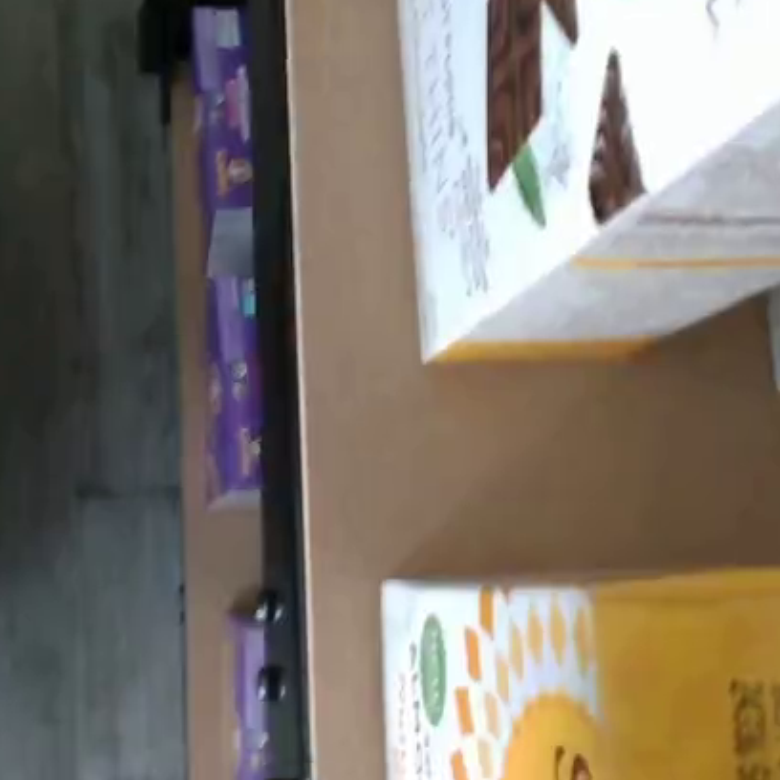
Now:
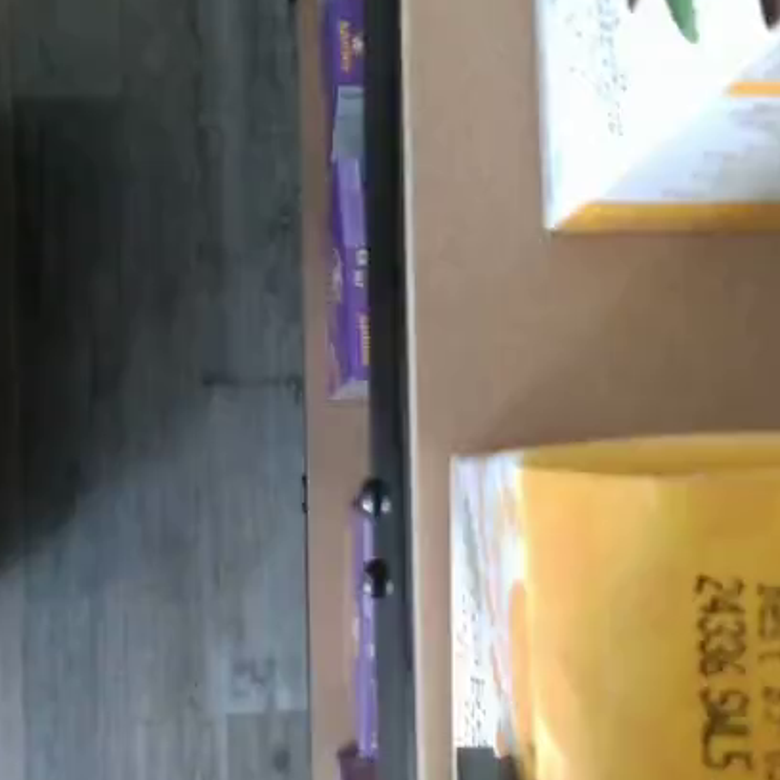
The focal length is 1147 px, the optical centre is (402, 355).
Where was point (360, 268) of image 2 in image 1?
[239, 381]
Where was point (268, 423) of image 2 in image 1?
[144, 534]
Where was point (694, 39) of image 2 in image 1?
[542, 223]
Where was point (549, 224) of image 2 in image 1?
[427, 356]
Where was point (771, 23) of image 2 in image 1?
[599, 220]
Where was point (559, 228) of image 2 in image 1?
[435, 360]
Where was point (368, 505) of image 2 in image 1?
[261, 613]
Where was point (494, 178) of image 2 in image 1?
[377, 317]
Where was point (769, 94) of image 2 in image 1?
[603, 266]
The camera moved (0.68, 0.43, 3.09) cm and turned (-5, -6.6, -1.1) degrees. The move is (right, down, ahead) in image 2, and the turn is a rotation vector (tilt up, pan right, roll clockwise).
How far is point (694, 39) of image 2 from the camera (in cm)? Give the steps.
Match in image 1: (542, 223)
Lens distortion: small
Corrected for the turn = (542, 223) rotated by (5, 6.6, 1.1) degrees = (685, 120)
Disparity in y = 120 - 39 = 81 px
Pixels from centre = 120 - 355 = -235 px
Depth = (focal length × move down - pixels from centre × move ahead) / disparity = (1147 × 0.43 - (-235) × 3.09) / 81 = (493.21 - (-726.15)) / 81 = 1219.36 / 81 = 15.1 cm
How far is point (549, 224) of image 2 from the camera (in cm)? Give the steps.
Match in image 1: (427, 356)
Lens distortion: small
Corrected for the turn = (427, 356) rotated by (5, 6.6, 1.1) degrees = (561, 257)
Disparity in y = 257 - 224 = 33 px
Pixels from centre = 257 - 355 = -98 px
Depth = (focal length × move down - pixels from centre × move ahead) / disparity = (1147 × 0.43 - (-98) × 3.09) / 33 = (493.21 - (-302.82)) / 33 = 796.03 / 33 = 24.1 cm
